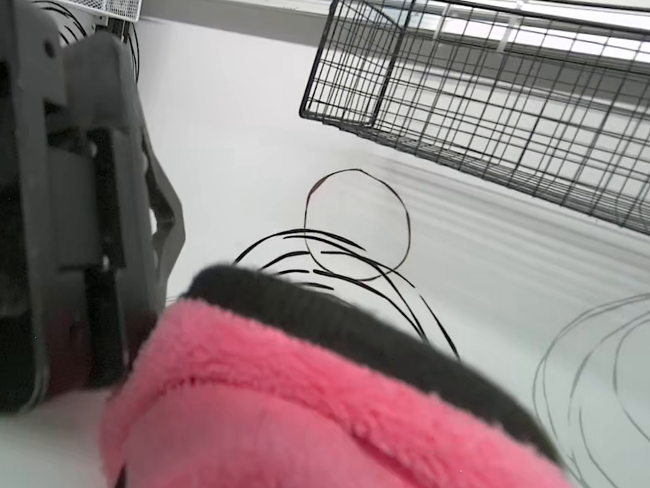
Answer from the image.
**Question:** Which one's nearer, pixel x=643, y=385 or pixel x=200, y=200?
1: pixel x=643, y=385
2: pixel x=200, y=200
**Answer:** 1

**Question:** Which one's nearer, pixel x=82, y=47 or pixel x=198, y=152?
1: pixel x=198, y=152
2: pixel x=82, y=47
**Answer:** 2

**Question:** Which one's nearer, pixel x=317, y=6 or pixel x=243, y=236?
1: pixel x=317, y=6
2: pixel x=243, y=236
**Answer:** 1

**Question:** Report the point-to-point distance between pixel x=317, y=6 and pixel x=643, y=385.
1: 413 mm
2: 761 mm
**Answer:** 1

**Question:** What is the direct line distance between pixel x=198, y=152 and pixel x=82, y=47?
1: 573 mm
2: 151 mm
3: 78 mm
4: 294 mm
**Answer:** 1

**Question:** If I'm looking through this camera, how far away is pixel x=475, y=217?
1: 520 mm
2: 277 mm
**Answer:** 1

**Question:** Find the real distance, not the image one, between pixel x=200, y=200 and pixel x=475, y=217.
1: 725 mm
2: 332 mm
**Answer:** 2

